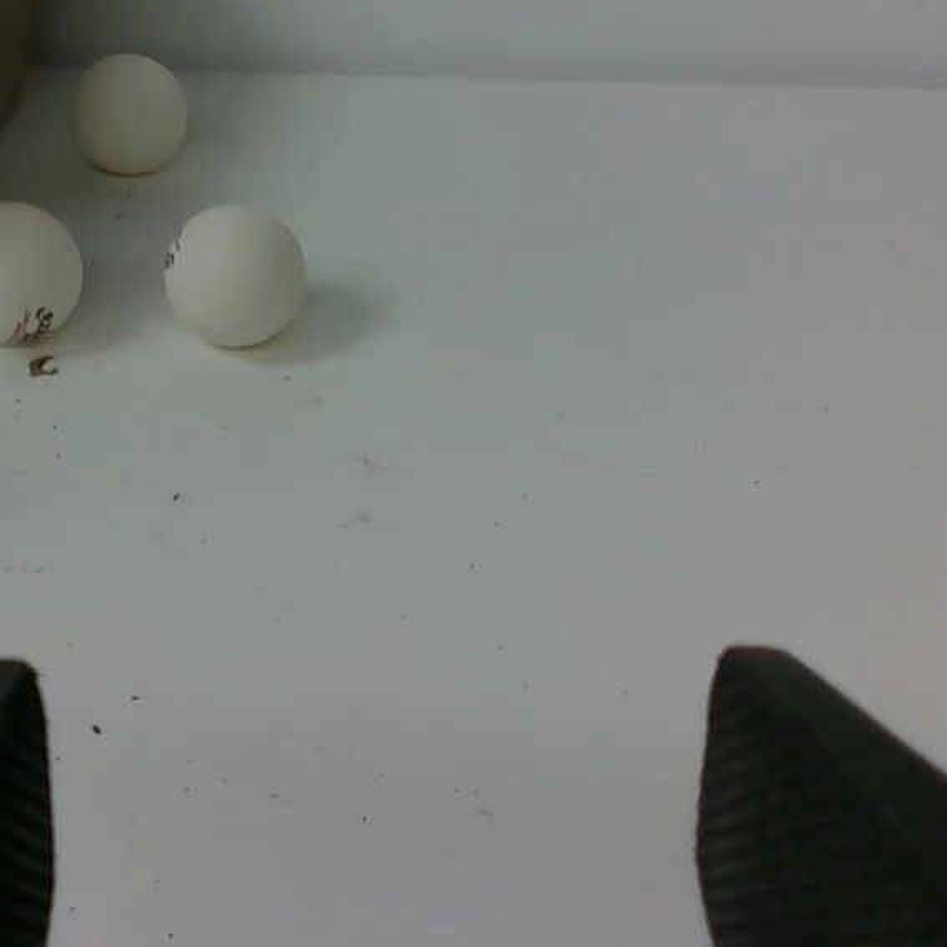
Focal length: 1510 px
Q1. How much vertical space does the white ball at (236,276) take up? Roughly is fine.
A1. It stands 37mm high.

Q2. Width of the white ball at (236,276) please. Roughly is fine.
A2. Around 39mm, I'd say.

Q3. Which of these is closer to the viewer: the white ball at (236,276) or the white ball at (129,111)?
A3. It's the white ball at (236,276).

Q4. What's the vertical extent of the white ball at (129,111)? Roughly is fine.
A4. I'd say 36mm.

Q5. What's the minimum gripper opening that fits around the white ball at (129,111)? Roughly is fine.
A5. Something like 37mm.

